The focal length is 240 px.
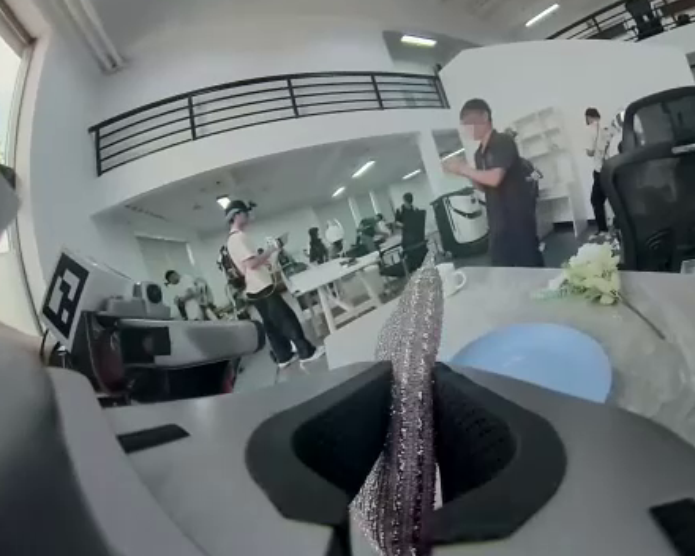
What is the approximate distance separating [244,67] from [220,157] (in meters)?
1.473

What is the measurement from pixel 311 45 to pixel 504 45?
10.585ft

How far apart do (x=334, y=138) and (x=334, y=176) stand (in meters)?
0.889

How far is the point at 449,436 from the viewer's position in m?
0.082

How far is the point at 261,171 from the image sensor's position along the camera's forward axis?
143.98 inches

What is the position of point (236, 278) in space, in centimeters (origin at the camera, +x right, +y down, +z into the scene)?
(-104.3, 2.2, 226.3)

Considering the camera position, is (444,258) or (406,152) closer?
(444,258)

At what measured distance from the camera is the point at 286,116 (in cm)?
316.9

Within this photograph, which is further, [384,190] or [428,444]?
[384,190]

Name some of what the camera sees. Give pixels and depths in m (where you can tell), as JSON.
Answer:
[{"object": "silvery mesh scrubber", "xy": [411, 435]}, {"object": "white flower sprig", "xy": [596, 272], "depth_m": 0.344}, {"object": "round light-blue plate", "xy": [531, 360], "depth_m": 0.323}]

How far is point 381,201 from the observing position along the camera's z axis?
14.839 feet

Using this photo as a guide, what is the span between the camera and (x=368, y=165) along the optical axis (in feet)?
14.117

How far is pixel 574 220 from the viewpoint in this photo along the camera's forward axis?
2.229m

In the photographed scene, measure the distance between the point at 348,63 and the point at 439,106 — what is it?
6.677 ft

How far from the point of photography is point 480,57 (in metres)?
2.627

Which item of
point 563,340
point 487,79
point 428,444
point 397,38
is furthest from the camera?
point 397,38

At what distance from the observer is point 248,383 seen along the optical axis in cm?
238.3

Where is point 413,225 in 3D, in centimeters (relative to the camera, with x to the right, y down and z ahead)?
(73.0, -59.9, 259.2)
